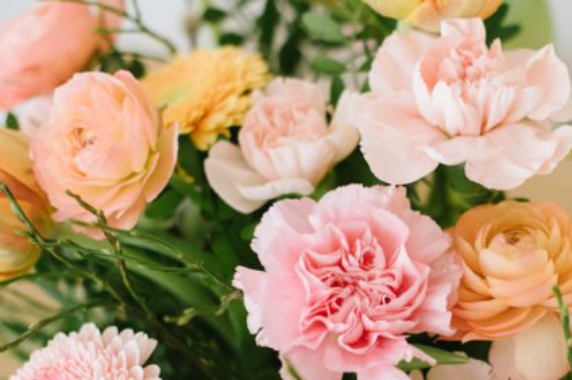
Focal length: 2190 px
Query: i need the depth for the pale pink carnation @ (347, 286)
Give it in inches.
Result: 26.2 in
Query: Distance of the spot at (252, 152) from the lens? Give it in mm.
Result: 722 mm
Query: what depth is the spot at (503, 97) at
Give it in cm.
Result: 67.5 cm
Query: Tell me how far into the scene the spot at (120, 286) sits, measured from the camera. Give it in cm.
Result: 78.3 cm
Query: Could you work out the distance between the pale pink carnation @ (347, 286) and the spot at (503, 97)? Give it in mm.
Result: 76 mm
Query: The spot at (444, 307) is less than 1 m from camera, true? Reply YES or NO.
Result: YES
